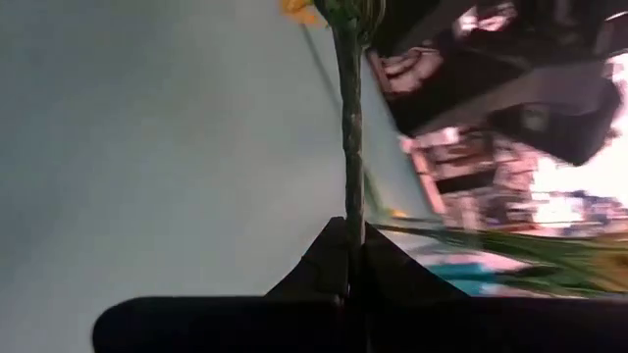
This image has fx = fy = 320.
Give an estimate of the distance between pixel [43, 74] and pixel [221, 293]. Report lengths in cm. 15.8 centimeters.
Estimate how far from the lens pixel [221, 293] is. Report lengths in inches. 8.5 inches.
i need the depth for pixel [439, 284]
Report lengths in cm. 6.2 centimeters.
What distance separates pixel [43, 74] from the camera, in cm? 15.0 centimeters.
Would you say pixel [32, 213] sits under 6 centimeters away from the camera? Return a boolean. False
